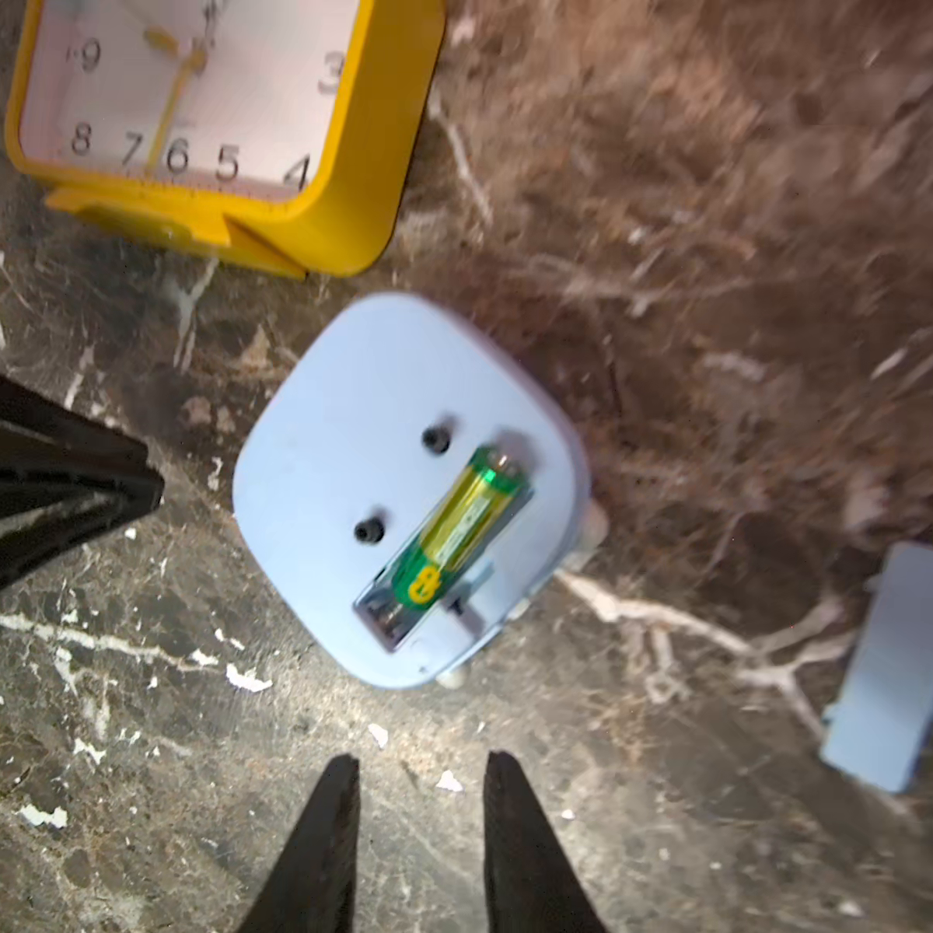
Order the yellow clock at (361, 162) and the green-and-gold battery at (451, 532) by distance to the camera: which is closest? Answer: the green-and-gold battery
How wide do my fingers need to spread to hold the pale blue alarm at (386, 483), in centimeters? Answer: 9.0 centimeters
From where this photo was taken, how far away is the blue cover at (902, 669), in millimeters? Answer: 133 millimeters
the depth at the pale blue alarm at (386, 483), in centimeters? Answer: 14.4 centimeters
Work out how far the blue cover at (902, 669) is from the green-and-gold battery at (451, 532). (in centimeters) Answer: 12.0 centimeters
